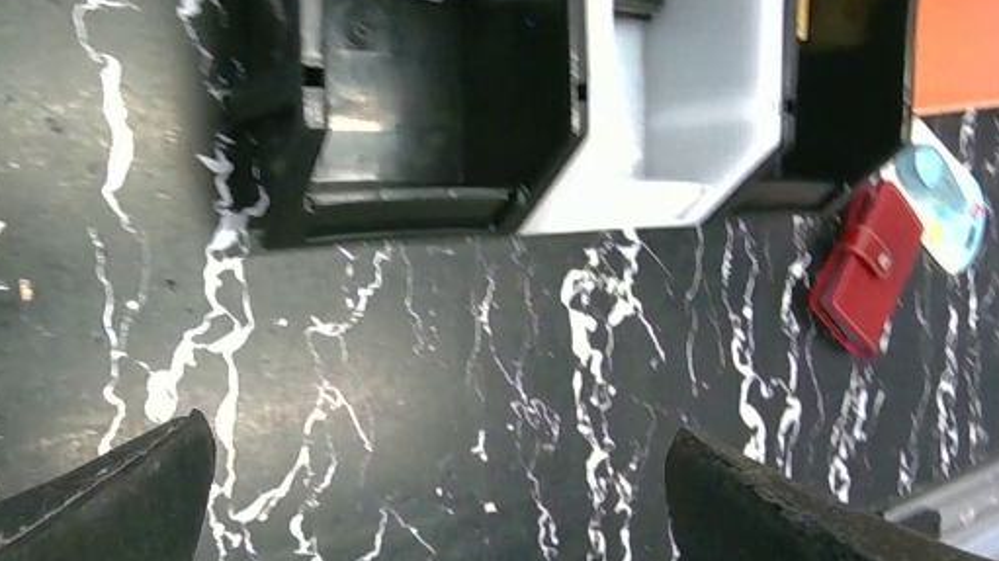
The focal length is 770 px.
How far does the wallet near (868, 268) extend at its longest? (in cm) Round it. My estimate is 11 cm.
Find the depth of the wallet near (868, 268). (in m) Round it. It's 0.52 m away.
